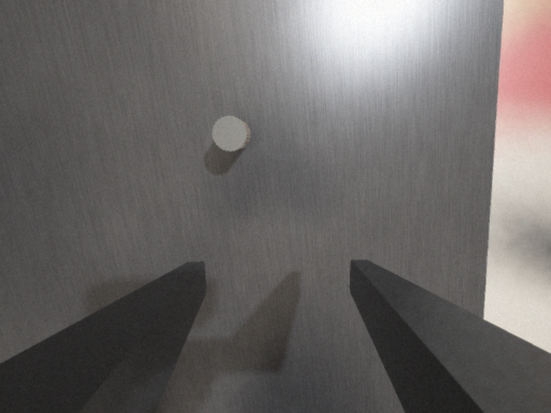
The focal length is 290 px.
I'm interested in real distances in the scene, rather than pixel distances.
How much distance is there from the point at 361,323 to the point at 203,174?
14.3 cm

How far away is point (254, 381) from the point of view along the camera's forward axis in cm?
20.5

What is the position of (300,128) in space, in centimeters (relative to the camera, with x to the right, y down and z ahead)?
(1.5, -4.5, 16.6)

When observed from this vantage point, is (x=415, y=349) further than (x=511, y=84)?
No

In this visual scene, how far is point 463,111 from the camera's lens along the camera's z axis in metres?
0.17

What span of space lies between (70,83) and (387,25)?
0.575 ft

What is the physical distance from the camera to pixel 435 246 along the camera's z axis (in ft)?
0.60

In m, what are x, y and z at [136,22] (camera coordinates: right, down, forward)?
(-0.074, -0.097, 0.152)

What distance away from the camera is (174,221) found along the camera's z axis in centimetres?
17.7

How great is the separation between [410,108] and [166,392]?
0.813 feet

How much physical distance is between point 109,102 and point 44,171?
0.188 ft

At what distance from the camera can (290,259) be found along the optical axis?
18.4cm

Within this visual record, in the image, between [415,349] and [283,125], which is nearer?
[415,349]

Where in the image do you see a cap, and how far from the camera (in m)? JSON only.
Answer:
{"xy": [230, 133], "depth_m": 0.138}

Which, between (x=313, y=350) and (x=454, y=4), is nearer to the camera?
(x=454, y=4)

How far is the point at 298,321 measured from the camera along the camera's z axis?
0.19 metres

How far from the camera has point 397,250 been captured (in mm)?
184

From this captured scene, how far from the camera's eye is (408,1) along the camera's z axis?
0.15m
